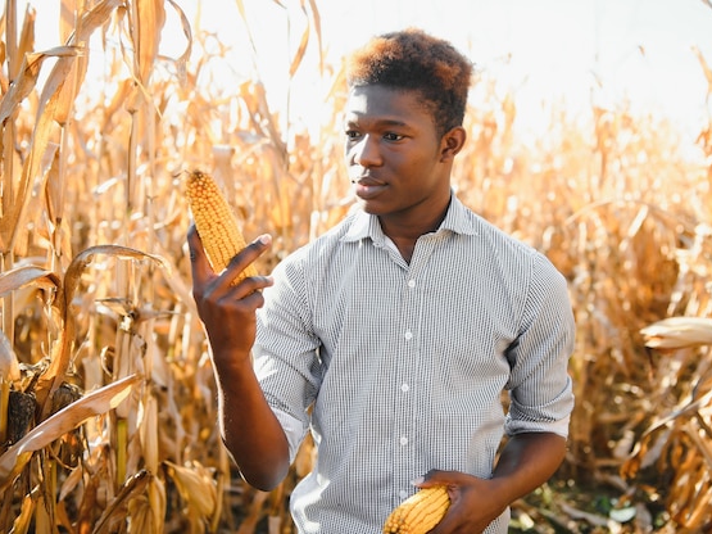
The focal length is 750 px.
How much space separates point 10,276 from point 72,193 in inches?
112

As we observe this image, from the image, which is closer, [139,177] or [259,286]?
[259,286]

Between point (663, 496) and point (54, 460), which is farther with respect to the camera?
point (663, 496)

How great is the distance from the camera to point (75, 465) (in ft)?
6.73

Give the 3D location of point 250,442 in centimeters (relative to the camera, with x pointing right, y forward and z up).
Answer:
(-20, 145, -34)

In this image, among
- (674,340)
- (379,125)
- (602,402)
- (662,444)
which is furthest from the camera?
(602,402)

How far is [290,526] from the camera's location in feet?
9.75

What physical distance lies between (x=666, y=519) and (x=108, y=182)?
104 inches

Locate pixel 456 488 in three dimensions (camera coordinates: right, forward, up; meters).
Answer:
(0.20, 1.50, -0.44)

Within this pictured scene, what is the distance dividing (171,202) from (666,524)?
241 cm

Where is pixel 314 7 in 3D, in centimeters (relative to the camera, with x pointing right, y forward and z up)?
(-11, 197, 68)

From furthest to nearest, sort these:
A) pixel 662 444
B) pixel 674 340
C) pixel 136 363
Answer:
pixel 662 444 > pixel 674 340 > pixel 136 363

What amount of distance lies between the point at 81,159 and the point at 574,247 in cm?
309

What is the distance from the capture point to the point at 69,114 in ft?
5.67

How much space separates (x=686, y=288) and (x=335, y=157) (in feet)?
9.02

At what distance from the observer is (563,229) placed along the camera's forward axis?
5.23 meters

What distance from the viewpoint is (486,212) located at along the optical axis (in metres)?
4.63

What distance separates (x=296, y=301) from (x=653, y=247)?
4.29 meters

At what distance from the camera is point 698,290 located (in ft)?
11.6

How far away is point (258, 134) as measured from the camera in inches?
98.7

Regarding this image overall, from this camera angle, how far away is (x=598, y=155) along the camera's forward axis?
219 inches

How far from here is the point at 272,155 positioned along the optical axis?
9.00ft

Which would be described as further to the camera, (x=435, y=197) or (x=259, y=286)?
(x=435, y=197)
